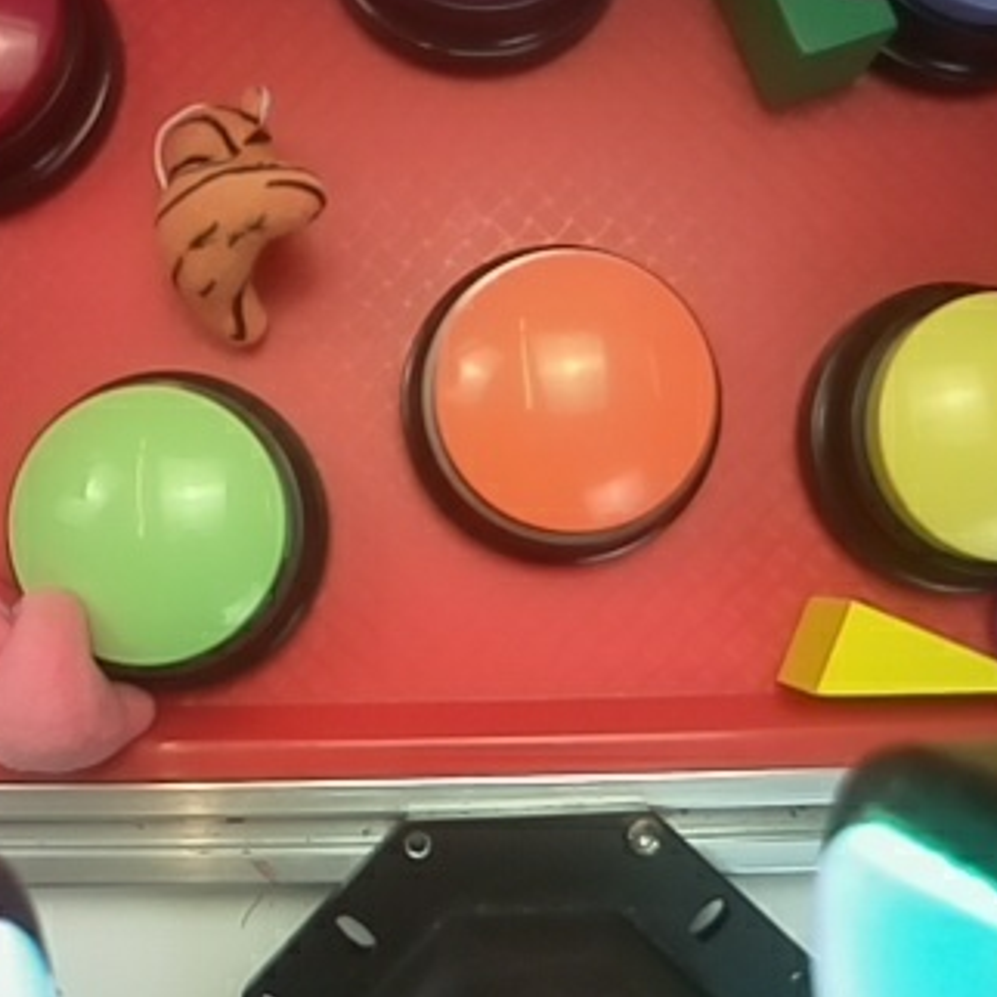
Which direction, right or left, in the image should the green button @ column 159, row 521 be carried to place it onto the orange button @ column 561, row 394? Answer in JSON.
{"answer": "right"}
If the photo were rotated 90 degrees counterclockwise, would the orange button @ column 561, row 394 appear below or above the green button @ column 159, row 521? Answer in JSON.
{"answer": "above"}
